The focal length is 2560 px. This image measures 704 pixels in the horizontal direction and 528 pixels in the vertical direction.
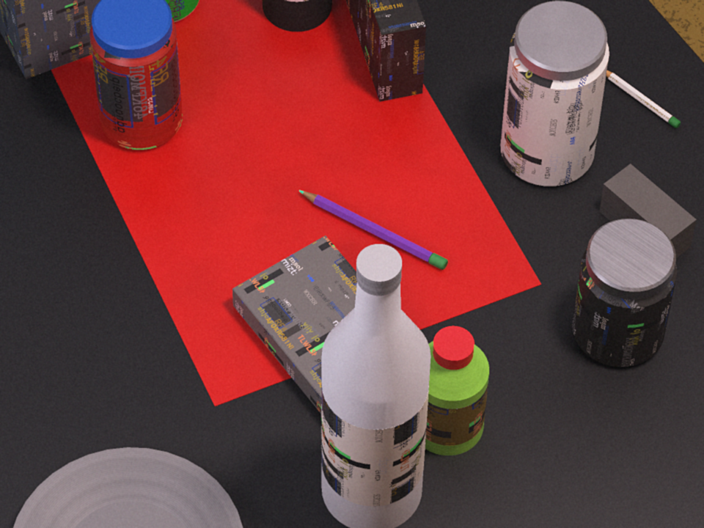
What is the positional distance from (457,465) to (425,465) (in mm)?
25

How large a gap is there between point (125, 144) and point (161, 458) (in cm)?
30.5

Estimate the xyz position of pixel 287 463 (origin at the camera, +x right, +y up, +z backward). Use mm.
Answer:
(-49, -152, -1945)

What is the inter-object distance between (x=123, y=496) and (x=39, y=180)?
0.310 m

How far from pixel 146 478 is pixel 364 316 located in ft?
0.959

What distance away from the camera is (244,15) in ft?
7.200

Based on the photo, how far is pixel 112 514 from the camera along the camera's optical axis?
1.914 metres

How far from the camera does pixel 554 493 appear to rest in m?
1.933

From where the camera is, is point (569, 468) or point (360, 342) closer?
point (360, 342)

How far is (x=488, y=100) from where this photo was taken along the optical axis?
2.145 m

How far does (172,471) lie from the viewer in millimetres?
1922

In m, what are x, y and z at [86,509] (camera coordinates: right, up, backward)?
(-0.199, -0.184, -1.914)

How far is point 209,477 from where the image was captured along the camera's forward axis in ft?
6.282

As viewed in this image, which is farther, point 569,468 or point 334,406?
point 569,468

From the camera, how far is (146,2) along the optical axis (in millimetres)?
2026

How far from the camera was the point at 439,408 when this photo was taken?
1.896 metres

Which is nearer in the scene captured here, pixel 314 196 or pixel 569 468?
pixel 569 468
